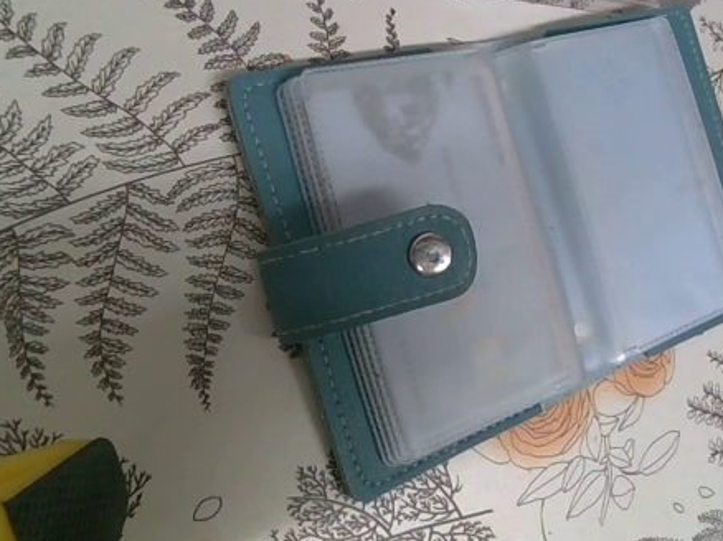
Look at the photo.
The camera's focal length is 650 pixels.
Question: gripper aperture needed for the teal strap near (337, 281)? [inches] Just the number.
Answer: 0.8

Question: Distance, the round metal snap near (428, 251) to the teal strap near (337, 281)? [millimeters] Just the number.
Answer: 21

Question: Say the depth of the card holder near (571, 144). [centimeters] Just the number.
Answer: 18.4

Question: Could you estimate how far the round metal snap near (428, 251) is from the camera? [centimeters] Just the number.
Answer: 14.1

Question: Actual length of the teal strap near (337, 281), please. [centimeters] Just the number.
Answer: 4.7

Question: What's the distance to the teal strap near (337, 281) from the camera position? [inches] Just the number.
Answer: 5.4

